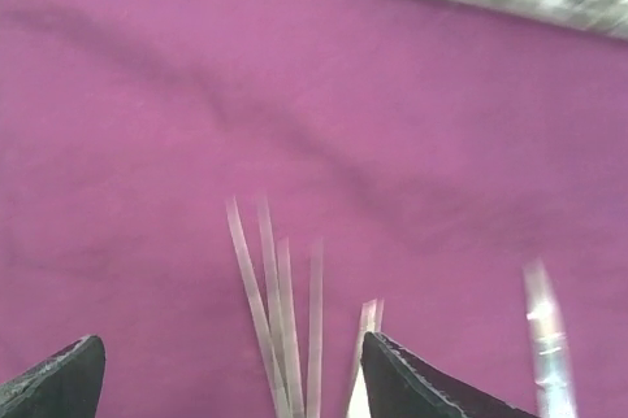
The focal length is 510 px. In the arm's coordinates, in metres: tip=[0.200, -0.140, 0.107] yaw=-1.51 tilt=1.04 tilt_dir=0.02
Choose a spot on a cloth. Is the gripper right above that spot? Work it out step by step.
Cloth: pixel (454, 144)
Where the gripper would land: (226, 352)
Offset right in the picture ≈ 0.120 m
Offset up in the picture ≈ 0.110 m
Picture right, in the arm's axes = (cos(yaw), sin(yaw)) = (cos(-1.51), sin(-1.51)) = (0.061, -0.998)
Picture up, in the arm's axes = (-sin(yaw), cos(yaw)) = (0.998, 0.061)
Move = offset right × picture right + offset up × picture up = 0.120 × (0.061, -0.998) + 0.110 × (0.998, 0.061) = (0.117, -0.113) m
Target = tip + move = (0.200, -0.140) + (0.117, -0.113) = (0.317, -0.253) m
Length of the move = √(0.117² + (-0.113)²) = 0.163 m
Lined up (within 0.02 m)? 0.163 ≥ 0.02, so no
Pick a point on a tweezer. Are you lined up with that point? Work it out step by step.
Tweezer: pixel (553, 368)
Where the gripper would land: (226, 352)
Offset right in the picture ≈ 0.165 m
Offset up in the picture ≈ -0.007 m
Picture right, in the arm's axes = (cos(yaw), sin(yaw)) = (cos(-1.51), sin(-1.51)) = (0.061, -0.998)
Picture up, in the arm's axes = (-sin(yaw), cos(yaw)) = (0.998, 0.061)
Move = offset right × picture right + offset up × picture up = 0.165 × (0.061, -0.998) + (-0.007) × (0.998, 0.061) = (0.003, -0.165) m
Target = tip + move = (0.200, -0.140) + (0.003, -0.165) = (0.203, -0.305) m
Length of the move = √(0.003² + (-0.165)²) = 0.165 m
Lined up (within 0.02 m)? 0.165 ≥ 0.02, so no
